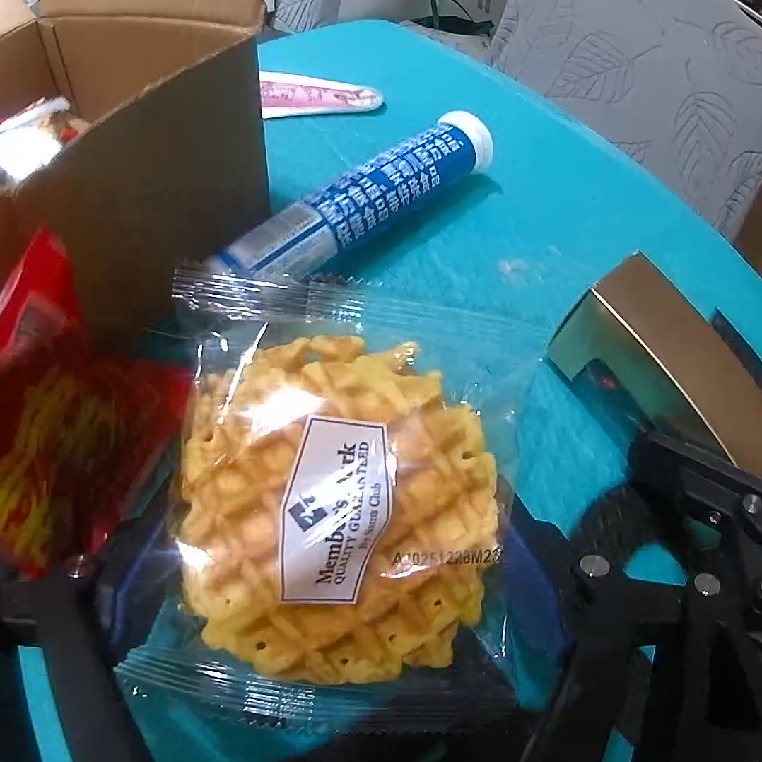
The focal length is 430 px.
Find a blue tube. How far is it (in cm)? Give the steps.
Position in the image: (362, 200)
Edges: (334, 181), (368, 239)
Apparent size = √((368 − 334)² + (239 − 181)²) = 67 px
Actual size ≈ 2.5 cm
Distance = focal length × actual size ÷ apparent size = 430 × 2.5 ÷ 67 = 16.0 cm
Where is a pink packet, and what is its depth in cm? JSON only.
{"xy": [320, 93], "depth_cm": 23.2}
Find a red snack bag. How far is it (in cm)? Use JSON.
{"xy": [2, 440], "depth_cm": 8.6}
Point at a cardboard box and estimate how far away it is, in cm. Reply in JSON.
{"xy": [136, 193], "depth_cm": 10.6}
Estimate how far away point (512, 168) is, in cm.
20.3
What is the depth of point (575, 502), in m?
0.117
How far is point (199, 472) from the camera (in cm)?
9.3
